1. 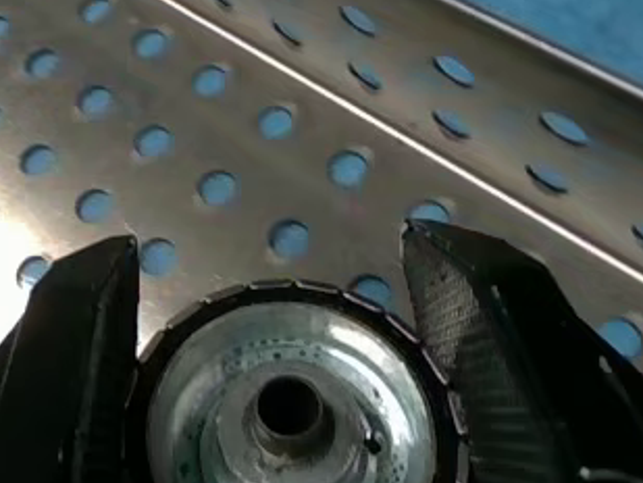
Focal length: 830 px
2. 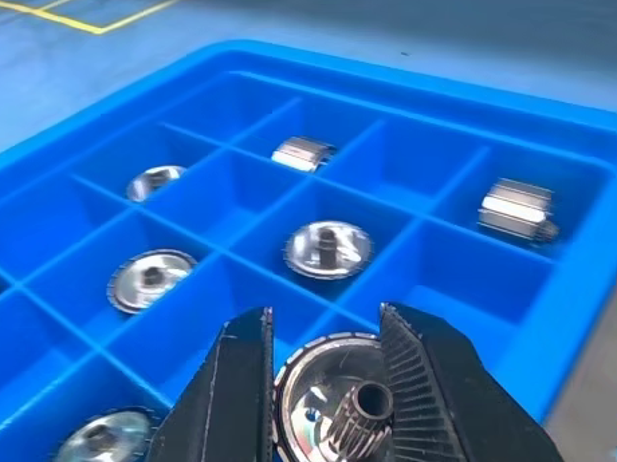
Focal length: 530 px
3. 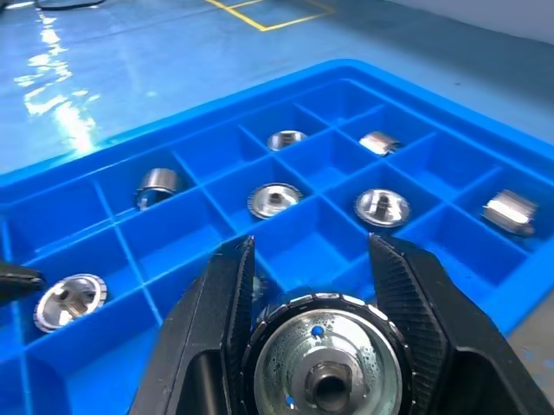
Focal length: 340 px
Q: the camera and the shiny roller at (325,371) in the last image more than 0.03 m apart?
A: Yes.
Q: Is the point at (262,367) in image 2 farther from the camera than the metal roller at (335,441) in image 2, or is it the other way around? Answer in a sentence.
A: My answer is the metal roller at (335,441) in image 2.
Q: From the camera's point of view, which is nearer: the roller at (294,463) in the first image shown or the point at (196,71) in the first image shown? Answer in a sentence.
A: It looks like the roller at (294,463) in the first image shown is nearer.
